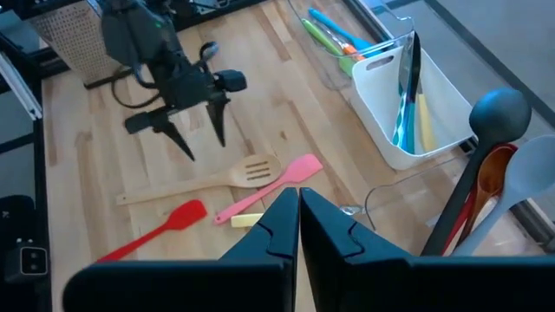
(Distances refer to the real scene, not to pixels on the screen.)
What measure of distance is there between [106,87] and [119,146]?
16.3cm

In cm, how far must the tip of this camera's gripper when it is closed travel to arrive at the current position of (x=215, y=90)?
35.1

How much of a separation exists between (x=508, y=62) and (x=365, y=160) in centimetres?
170.6

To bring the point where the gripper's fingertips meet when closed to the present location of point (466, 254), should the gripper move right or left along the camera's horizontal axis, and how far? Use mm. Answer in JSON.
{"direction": "right", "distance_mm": 249}

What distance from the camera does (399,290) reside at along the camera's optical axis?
0.039 m

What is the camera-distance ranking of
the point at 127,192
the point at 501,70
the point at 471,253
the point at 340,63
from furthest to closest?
the point at 501,70 > the point at 340,63 > the point at 127,192 > the point at 471,253

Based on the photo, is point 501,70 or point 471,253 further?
point 501,70

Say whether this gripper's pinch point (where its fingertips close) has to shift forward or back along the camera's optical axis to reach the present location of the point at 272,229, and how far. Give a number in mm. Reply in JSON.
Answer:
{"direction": "back", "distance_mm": 38}

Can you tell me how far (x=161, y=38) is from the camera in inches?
12.72

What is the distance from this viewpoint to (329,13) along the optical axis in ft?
2.166

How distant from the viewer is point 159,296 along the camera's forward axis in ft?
0.115

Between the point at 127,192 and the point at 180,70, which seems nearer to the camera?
the point at 180,70

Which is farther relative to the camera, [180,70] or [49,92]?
[49,92]

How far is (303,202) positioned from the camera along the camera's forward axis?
0.092 meters

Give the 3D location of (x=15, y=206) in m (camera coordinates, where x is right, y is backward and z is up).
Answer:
(-0.474, -0.508, -0.097)

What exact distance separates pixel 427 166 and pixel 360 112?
14.9 centimetres

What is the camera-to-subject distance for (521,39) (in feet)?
5.463

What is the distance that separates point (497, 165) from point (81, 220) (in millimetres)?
662

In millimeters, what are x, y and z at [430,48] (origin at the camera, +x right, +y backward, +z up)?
(937, -1694, 634)

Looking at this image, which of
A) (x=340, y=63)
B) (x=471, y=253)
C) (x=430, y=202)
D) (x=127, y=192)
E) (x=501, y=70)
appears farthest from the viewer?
(x=501, y=70)

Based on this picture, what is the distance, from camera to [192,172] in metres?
0.513

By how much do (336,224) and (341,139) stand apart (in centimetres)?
46.0

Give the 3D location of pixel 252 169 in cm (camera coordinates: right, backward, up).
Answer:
(-4.1, -50.5, -2.8)

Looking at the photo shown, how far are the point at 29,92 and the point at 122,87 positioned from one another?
0.186 meters

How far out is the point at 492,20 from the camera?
1.748 metres

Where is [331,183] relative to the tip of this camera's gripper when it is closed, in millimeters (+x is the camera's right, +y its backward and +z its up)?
(86, -378, -33)

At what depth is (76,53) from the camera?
548mm
